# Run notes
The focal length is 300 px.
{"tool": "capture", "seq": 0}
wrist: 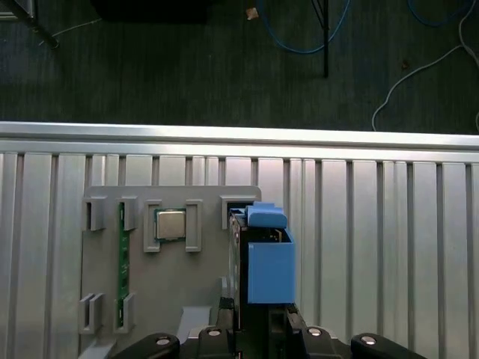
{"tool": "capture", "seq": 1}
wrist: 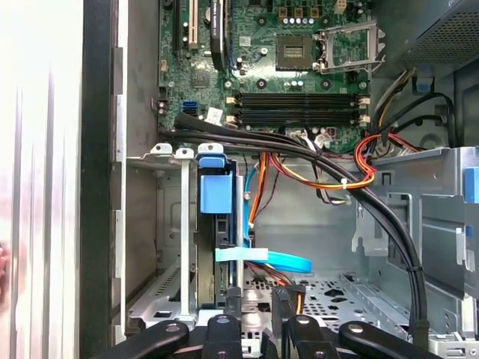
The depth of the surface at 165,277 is 0.299 meters.
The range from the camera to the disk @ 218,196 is 0.205 meters.
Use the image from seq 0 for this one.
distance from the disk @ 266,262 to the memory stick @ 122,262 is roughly 0.247 meters
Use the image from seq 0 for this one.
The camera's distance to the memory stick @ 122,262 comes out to 0.321 meters.
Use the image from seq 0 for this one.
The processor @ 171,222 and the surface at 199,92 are 0.942 meters apart.
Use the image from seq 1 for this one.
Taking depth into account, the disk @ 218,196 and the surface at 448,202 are 0.165 meters apart.
